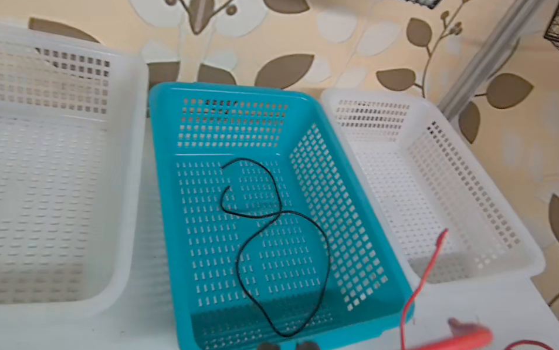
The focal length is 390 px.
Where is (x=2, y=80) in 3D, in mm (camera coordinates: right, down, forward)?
(-366, -118, 521)

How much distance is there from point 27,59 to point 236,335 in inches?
16.66

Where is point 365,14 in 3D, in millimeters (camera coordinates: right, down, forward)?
(148, -257, 646)

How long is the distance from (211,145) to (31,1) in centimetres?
28.8

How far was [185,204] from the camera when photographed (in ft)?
1.796

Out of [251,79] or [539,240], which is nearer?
[251,79]

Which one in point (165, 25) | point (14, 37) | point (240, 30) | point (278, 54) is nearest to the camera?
point (14, 37)

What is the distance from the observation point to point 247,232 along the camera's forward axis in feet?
1.816

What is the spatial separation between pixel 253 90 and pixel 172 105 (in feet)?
0.391

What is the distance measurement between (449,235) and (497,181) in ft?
0.749

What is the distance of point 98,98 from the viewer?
0.566m

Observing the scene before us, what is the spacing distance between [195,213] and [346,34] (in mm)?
383

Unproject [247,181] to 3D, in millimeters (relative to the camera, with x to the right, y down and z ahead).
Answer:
(-48, 8, 607)

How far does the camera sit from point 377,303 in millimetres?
474

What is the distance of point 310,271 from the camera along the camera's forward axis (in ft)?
1.794

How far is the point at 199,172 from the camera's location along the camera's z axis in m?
0.588

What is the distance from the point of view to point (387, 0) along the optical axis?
0.638 metres

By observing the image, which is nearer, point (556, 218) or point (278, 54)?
point (278, 54)

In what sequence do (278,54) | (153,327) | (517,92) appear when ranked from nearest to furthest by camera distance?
1. (153,327)
2. (278,54)
3. (517,92)

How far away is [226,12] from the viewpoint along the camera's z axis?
0.570m

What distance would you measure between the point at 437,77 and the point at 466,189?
268mm

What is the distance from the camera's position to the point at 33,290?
42.3 centimetres

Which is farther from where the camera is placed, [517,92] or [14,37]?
[517,92]
